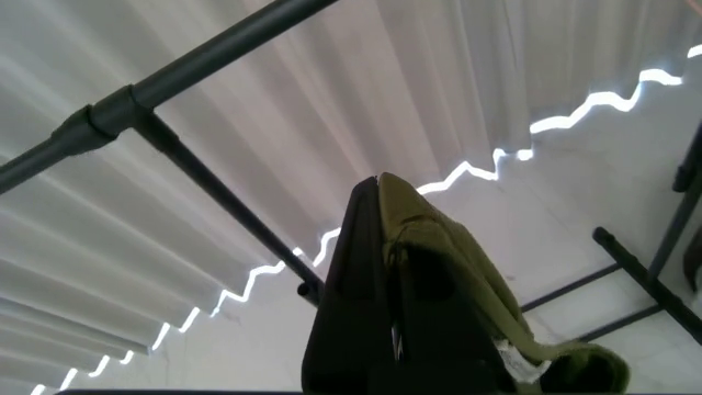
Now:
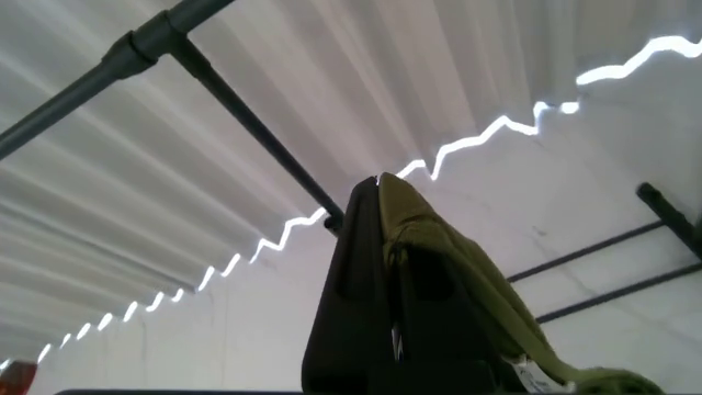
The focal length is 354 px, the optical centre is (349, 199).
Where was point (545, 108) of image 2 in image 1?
[503, 154]
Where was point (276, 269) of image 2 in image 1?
[240, 322]
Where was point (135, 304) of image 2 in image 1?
[74, 370]
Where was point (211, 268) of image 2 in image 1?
[166, 324]
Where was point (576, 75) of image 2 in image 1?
[530, 124]
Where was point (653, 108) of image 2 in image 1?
[598, 156]
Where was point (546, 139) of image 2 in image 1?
[506, 185]
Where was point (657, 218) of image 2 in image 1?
[614, 262]
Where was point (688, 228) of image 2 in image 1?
[642, 271]
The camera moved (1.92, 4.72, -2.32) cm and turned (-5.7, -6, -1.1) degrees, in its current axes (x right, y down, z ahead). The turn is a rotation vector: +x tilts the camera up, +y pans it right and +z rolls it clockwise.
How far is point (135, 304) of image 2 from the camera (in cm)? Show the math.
In image 1: (74, 370)
Lens distortion: small
Without the rotation = (74, 370) rotated by (5.7, 6, 1.1) degrees = (136, 314)
Disparity in y = 314 - 304 = 10 px
Pixels from centre = 314 - 199 = 115 px
Depth = (focal length * move down - pixels from centre * move ahead) / disparity = (354 * 4.72 - 115 * (-2.32)) / 10 = (1670.88 - (-266.8)) / 10 = 1937.68 / 10 = 193.8 cm
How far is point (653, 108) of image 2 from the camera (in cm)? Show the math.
In image 1: (598, 156)
Lens distortion: small
Without the rotation = (598, 156) rotated by (5.7, 6, 1.1) degrees = (665, 120)
Disparity in x = 665 - 653 = 12 px
Pixels from centre = 665 - 349 = 316 px
Depth = (focal length * move right - pixels from centre * move ahead) / disparity = (354 * 1.92 - 316 * (-2.32)) / 12 = (679.68 - (-733.12)) / 12 = 1412.8 / 12 = 117.7 cm
